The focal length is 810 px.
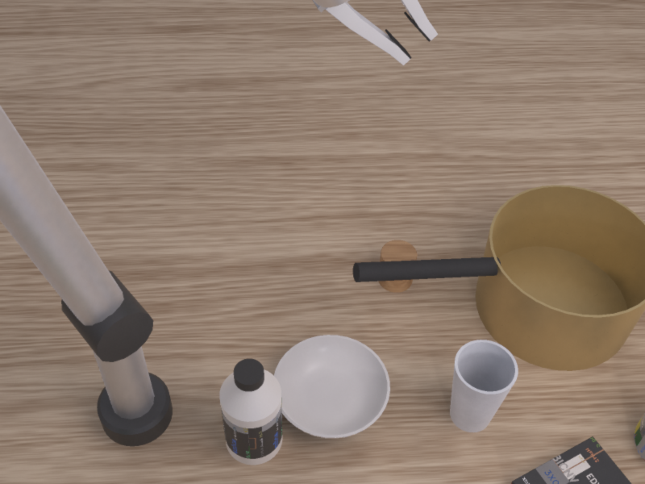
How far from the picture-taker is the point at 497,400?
0.848 m

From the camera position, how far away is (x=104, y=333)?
2.383 feet

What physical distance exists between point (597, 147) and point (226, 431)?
72.2 centimetres

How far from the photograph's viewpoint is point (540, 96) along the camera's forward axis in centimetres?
130.0

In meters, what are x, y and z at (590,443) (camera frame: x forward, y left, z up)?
(0.881, -0.290, -0.218)

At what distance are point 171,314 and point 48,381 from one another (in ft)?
0.533

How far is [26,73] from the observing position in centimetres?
130.2

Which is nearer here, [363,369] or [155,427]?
[155,427]

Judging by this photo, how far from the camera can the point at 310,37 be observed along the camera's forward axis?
1385 mm

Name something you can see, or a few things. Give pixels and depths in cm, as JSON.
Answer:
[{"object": "bowl", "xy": [332, 386], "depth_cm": 94.3}, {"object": "pot", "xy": [556, 268], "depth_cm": 106.6}, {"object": "cup", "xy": [482, 374], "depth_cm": 90.7}, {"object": "bottle", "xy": [251, 413], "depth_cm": 80.5}]

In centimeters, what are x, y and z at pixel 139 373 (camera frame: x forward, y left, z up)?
(82.6, 18.6, -13.4)

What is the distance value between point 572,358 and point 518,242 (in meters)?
0.189

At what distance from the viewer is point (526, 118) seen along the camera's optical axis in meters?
1.265

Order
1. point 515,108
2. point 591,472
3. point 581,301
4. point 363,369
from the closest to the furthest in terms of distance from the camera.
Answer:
point 591,472 < point 363,369 < point 581,301 < point 515,108

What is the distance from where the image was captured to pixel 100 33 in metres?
1.376

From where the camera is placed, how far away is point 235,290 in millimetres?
1033

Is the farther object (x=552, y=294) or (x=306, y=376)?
(x=552, y=294)

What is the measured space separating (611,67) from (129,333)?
968 mm
